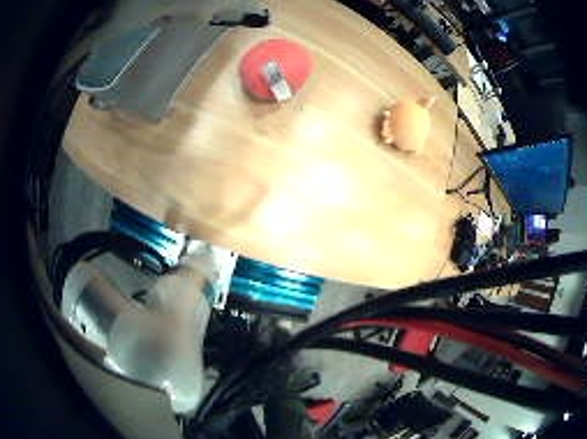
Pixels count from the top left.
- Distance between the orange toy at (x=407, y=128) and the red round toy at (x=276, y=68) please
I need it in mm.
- ~284 mm
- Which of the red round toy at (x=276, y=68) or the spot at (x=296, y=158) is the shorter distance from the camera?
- the red round toy at (x=276, y=68)
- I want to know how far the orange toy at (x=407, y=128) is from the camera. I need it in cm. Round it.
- ~28 cm
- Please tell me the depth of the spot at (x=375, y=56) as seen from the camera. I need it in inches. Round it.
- ~12 in
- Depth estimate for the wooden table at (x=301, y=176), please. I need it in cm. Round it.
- ~33 cm
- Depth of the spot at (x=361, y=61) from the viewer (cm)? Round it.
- ~31 cm
